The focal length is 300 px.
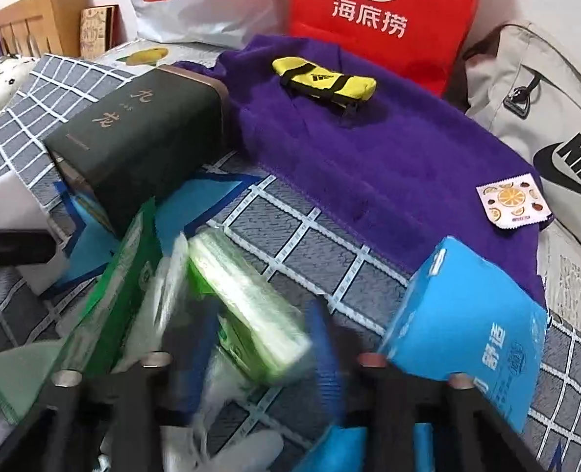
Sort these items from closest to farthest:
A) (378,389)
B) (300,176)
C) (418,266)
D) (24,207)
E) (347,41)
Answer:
1. (378,389)
2. (24,207)
3. (418,266)
4. (300,176)
5. (347,41)

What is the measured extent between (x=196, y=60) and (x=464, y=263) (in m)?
0.395

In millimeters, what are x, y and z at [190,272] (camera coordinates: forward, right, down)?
(129, -44, 16)

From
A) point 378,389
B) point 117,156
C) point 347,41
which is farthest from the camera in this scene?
point 347,41

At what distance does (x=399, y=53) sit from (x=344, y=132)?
0.148 meters

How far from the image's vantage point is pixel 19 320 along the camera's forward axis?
13.0 centimetres

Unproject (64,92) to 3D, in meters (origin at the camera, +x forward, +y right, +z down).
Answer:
(0.268, -0.280, -0.179)

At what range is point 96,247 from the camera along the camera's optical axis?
0.571ft

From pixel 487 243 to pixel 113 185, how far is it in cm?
27.6

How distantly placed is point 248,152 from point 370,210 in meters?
0.105

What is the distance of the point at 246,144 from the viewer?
222 mm

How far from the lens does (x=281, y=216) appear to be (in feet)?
0.678

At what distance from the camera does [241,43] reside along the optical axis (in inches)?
13.79

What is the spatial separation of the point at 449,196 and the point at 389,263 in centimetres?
10.2

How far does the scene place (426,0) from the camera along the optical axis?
231 mm

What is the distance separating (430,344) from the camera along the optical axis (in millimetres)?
111

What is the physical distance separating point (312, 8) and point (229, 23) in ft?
0.366

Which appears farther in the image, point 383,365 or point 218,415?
point 218,415

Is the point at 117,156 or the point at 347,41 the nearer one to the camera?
the point at 117,156

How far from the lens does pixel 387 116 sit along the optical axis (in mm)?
300

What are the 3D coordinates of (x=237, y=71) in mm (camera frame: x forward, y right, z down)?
(270, -51, -166)

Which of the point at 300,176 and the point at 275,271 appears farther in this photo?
the point at 300,176

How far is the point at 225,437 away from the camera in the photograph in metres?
0.125
